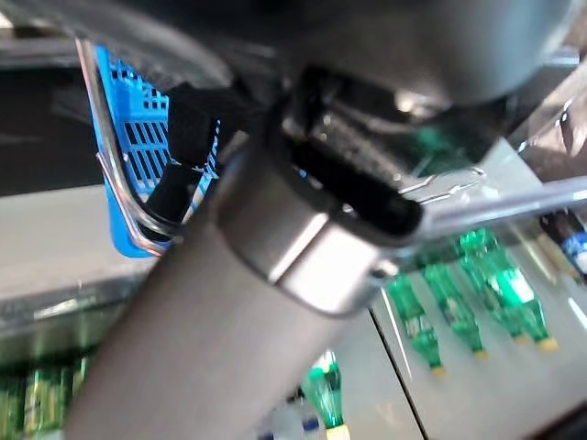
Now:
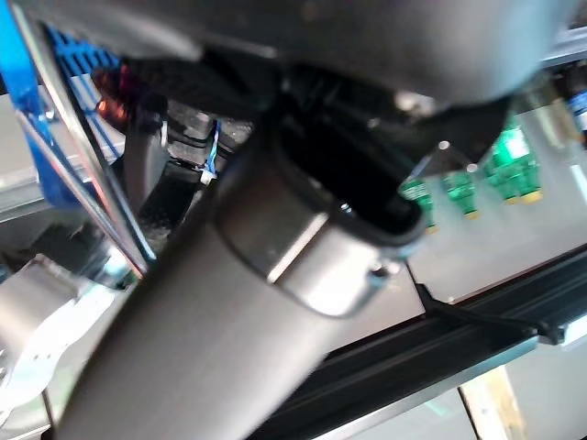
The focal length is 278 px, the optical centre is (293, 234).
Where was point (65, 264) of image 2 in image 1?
out of view
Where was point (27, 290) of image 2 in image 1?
out of view
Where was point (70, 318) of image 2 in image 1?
out of view
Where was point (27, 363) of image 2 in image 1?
out of view
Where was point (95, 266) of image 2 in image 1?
out of view
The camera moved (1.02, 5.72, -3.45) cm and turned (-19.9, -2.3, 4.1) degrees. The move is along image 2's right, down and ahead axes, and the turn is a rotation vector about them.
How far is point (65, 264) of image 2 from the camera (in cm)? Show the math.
In image 1: out of view, so can't triangulate
Depth by eye ~ 19.1 cm
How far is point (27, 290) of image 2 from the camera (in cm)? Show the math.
In image 1: out of view, so can't triangulate
Depth by eye ~ 18.3 cm
